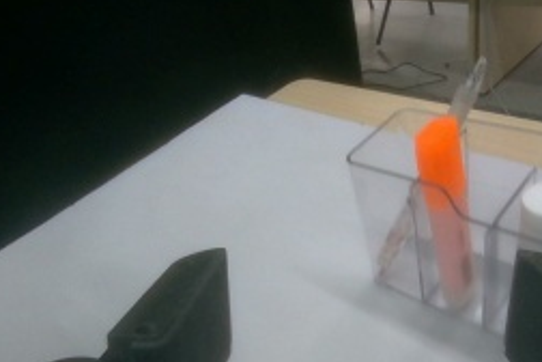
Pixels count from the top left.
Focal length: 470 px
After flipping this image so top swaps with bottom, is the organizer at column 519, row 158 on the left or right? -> right
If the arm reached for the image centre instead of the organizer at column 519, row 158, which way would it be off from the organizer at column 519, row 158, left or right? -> left
